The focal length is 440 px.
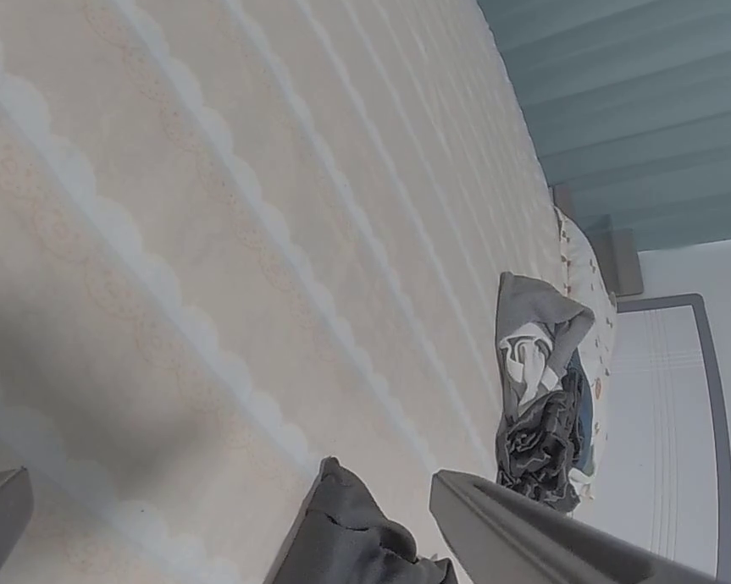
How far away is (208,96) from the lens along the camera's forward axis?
0.626ft

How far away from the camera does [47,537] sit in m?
0.109

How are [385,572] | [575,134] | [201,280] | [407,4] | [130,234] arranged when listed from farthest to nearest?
[575,134], [407,4], [385,572], [201,280], [130,234]

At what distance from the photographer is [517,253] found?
77.1cm

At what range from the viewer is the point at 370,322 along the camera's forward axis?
0.301 metres

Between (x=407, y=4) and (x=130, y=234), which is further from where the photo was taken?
(x=407, y=4)

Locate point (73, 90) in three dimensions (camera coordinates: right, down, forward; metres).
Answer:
(-0.105, -0.077, 0.129)

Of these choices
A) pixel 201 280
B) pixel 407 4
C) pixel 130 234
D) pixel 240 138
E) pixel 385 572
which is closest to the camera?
pixel 130 234

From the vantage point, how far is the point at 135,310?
14.9cm

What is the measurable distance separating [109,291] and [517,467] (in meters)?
0.546

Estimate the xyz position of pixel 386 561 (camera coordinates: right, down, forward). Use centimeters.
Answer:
(2.2, 17.1, 26.4)

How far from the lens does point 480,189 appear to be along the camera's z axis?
0.609 meters

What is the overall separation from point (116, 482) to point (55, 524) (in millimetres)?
27

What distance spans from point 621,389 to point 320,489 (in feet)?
4.523

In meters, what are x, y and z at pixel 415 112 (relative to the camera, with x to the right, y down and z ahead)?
(0.056, -0.176, 0.429)

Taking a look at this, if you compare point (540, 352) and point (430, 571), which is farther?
point (540, 352)

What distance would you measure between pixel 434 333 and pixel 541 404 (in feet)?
0.868

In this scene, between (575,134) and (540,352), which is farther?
(575,134)

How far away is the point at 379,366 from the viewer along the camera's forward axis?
0.307 metres

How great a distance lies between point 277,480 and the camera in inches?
8.27

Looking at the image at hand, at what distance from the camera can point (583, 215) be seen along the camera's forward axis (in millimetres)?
1764

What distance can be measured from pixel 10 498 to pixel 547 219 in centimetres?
126.2

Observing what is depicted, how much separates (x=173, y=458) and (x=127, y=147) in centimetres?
12.8
